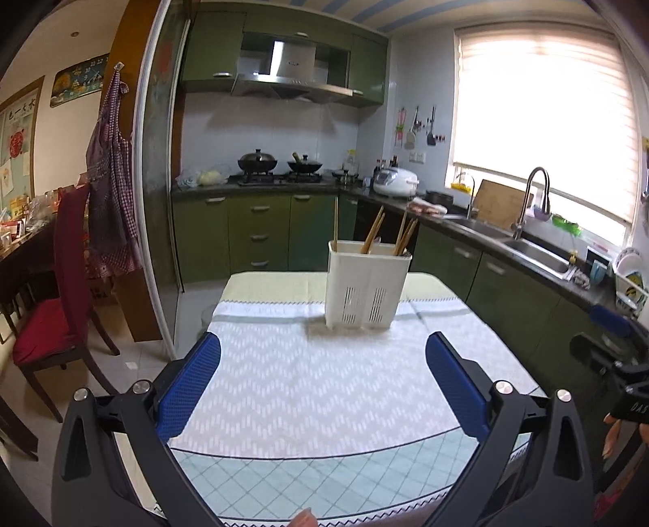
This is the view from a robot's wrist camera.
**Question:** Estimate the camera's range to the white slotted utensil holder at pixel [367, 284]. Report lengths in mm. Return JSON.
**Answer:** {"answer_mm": 430}

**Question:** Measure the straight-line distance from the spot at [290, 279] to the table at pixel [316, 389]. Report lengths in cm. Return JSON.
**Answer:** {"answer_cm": 34.5}

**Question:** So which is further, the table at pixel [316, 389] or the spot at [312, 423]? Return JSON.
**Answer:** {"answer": "table at pixel [316, 389]"}

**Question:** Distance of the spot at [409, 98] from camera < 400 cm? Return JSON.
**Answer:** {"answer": true}

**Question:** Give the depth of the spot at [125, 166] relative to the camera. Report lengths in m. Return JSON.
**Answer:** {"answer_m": 0.787}

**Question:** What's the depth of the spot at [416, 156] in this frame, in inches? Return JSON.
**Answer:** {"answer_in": 71.2}

